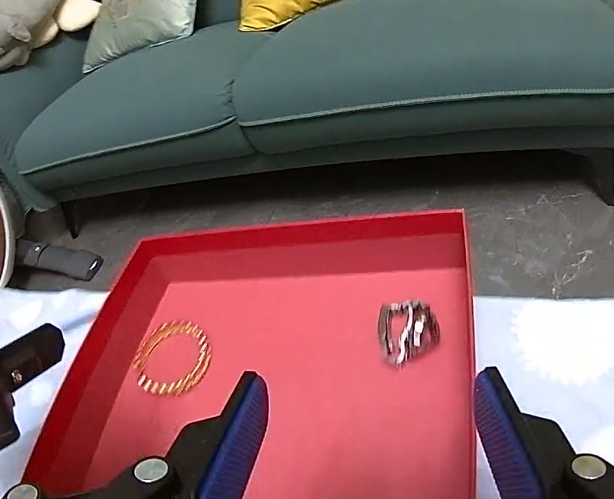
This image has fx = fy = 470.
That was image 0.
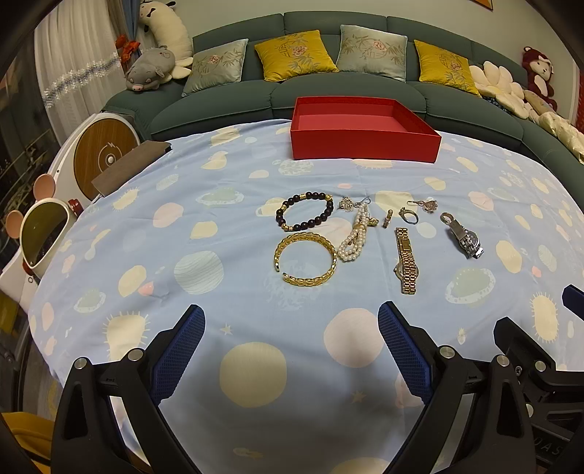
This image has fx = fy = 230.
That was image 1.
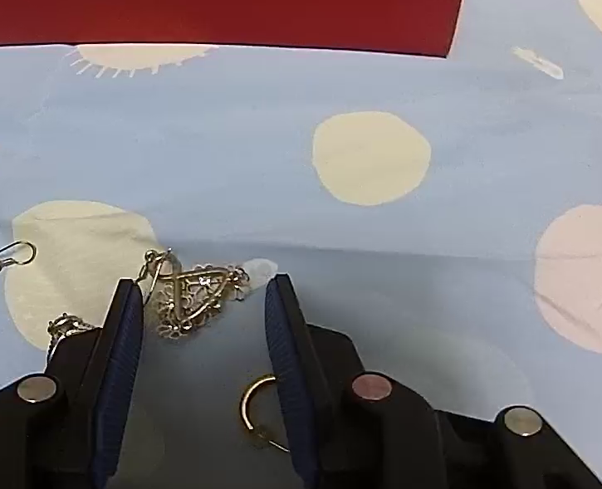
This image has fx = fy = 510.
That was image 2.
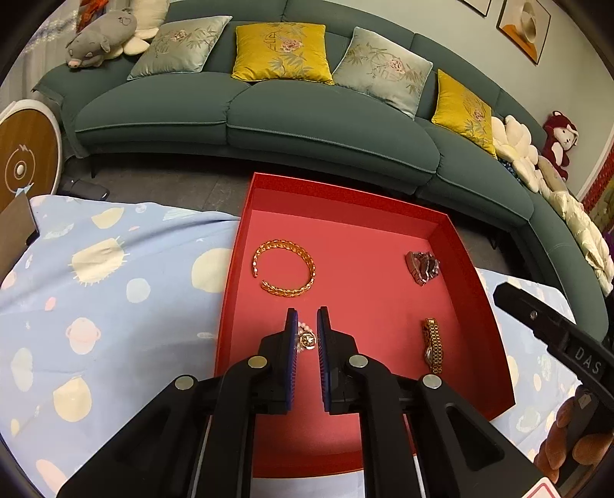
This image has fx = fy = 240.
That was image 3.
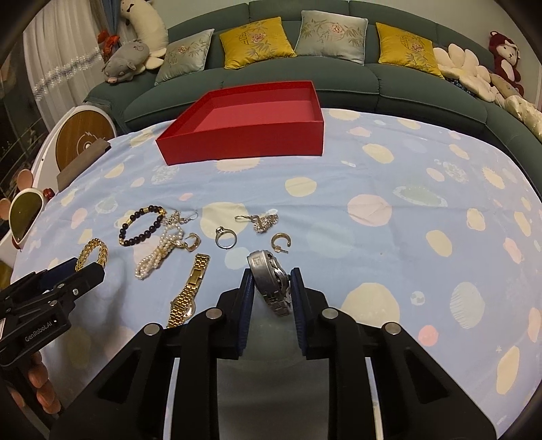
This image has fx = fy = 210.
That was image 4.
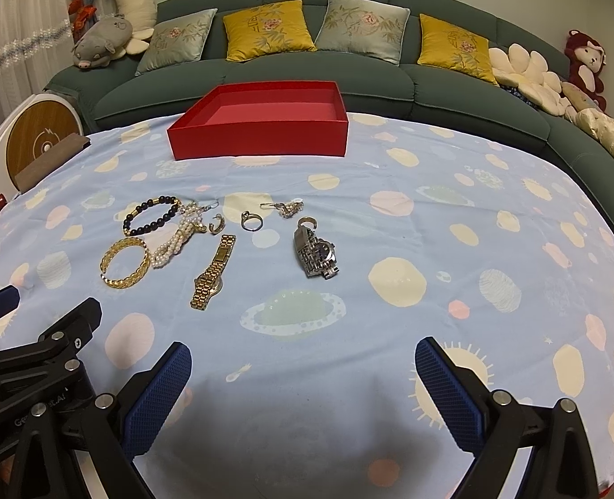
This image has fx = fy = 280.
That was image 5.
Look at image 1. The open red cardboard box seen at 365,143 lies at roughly 12in from the camera.
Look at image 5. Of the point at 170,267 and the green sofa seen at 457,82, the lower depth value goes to the point at 170,267.
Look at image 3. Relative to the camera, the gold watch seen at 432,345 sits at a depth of 7in.
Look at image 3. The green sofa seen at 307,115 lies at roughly 24in from the camera.
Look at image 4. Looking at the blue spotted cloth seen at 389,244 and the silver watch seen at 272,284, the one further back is the blue spotted cloth.
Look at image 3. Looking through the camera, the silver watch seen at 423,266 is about 10in away.
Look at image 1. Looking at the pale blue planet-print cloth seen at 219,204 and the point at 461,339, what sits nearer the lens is the point at 461,339.
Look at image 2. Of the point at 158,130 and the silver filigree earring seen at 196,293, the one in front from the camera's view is the silver filigree earring seen at 196,293.
